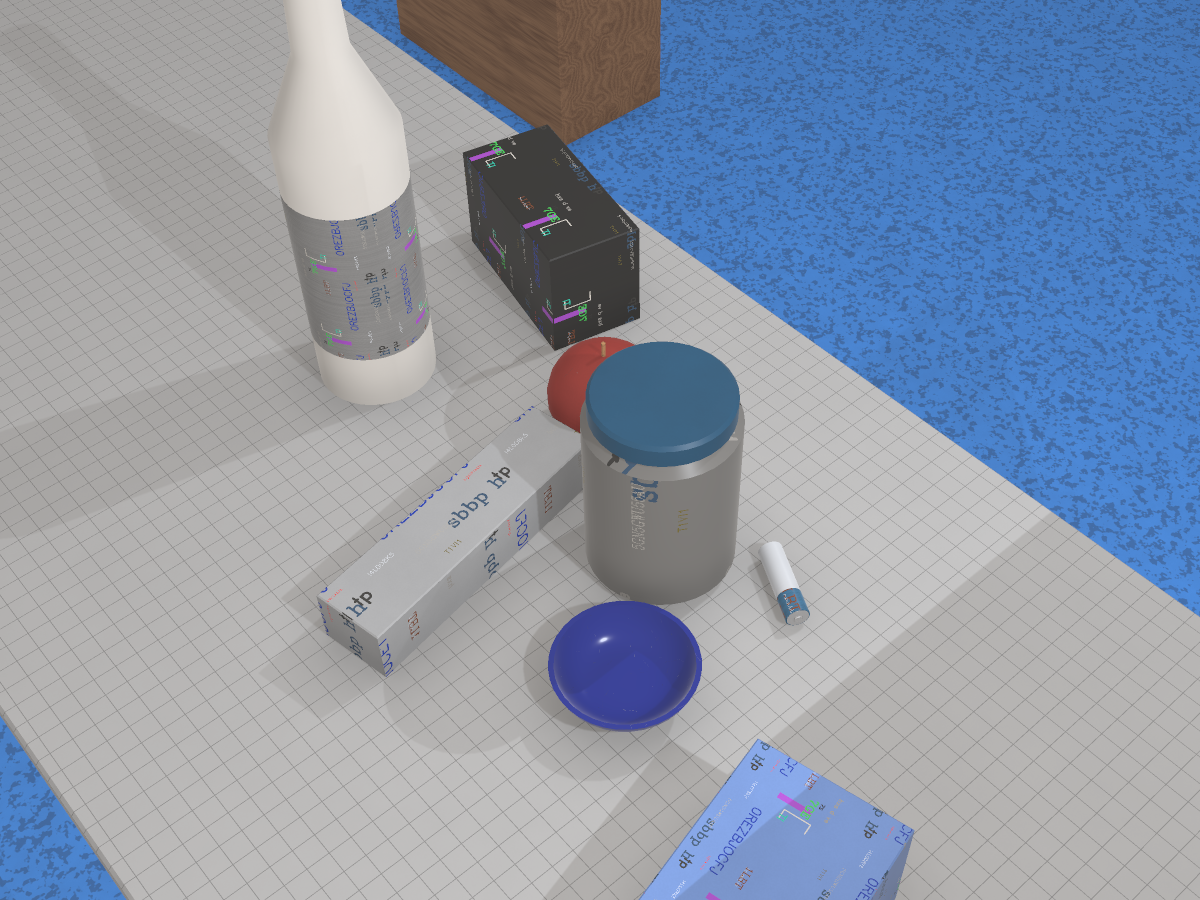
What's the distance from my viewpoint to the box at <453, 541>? Approx. 82.8 cm
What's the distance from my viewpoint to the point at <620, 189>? Approx. 251.5 cm
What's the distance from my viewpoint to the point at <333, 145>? Approx. 81.0 cm
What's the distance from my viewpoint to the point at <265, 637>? Approx. 83.3 cm
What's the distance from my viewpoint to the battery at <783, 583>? Approx. 83.4 cm
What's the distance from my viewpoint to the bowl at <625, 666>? Approx. 81.0 cm
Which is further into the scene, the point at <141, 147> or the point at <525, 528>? The point at <141, 147>
